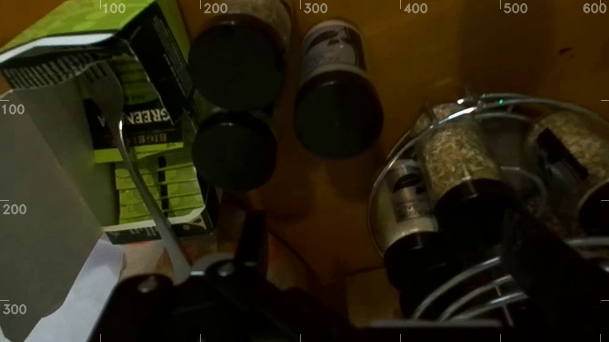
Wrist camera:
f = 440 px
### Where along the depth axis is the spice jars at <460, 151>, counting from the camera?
~248 mm.

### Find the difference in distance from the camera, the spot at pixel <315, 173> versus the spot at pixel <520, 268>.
~205 mm.

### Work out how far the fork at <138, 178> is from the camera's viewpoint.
~264 mm.

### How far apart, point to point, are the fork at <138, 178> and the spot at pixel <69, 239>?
~50 mm.

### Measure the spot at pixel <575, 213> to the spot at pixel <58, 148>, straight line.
~292 mm.

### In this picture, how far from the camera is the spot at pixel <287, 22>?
~225 mm.

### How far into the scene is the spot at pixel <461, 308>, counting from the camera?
~234 mm.

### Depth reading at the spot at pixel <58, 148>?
~247 mm.

